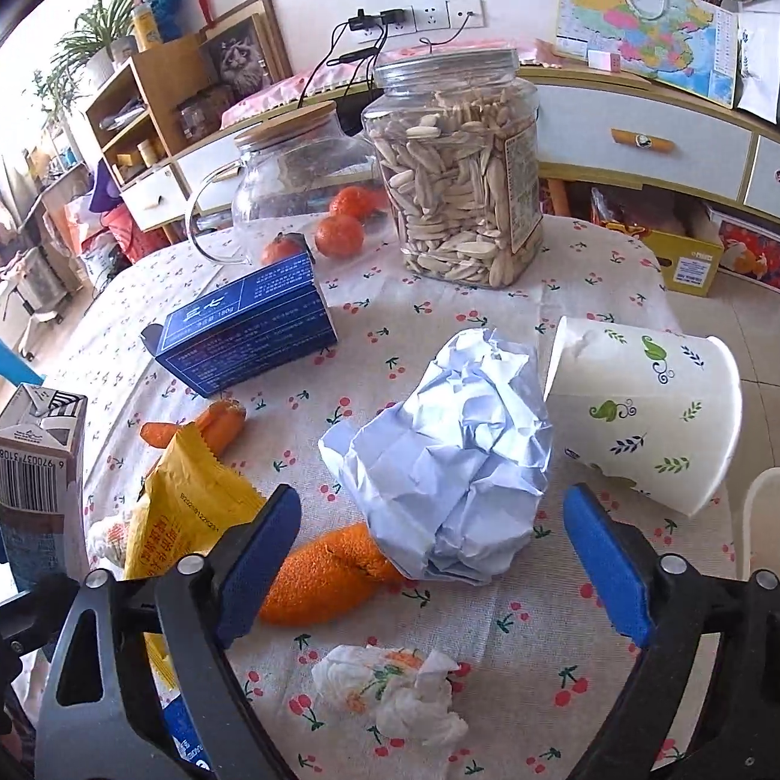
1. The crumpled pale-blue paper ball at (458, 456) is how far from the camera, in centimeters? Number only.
12.8
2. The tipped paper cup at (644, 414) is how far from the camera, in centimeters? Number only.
12.0
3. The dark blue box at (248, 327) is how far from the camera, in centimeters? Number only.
18.5
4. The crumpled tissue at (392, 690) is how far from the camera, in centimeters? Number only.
9.3
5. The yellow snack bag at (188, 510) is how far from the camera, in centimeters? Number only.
14.0
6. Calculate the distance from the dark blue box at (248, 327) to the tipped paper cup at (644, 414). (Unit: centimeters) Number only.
19.6
